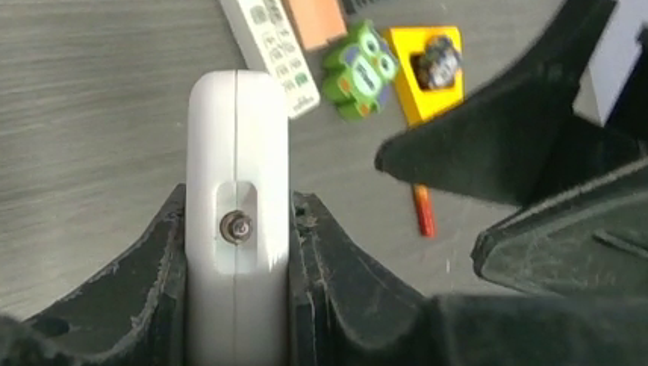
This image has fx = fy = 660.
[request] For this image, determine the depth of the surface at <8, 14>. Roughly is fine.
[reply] 13 inches.
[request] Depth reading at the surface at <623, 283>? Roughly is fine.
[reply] 8 inches.
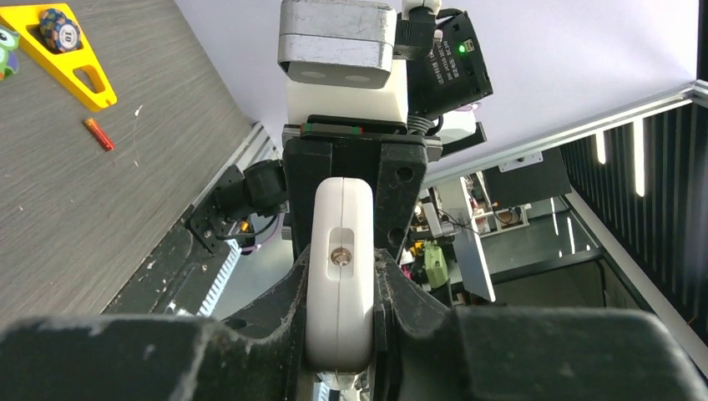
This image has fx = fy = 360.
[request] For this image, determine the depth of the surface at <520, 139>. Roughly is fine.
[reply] 34 inches.
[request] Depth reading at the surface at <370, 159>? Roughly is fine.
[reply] 7 inches.
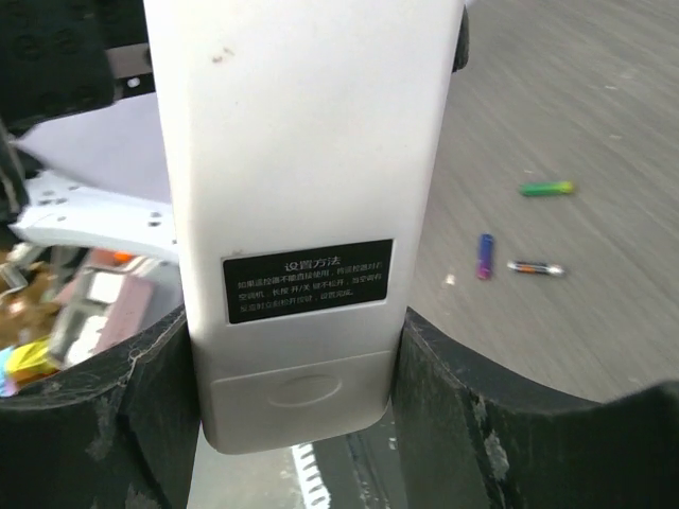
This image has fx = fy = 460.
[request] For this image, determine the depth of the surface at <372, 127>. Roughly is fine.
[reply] 3 inches.
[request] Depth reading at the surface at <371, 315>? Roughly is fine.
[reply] 4 inches.
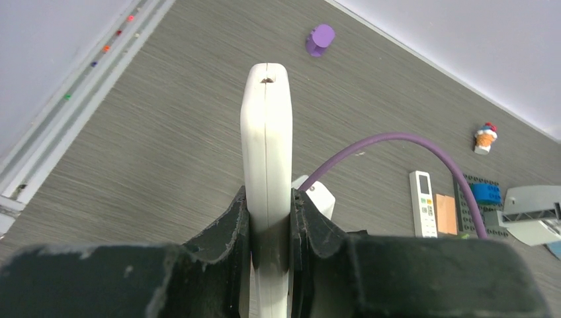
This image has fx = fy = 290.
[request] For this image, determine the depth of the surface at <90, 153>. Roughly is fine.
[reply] 15 inches.
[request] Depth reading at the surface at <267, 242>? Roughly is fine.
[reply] 4 inches.
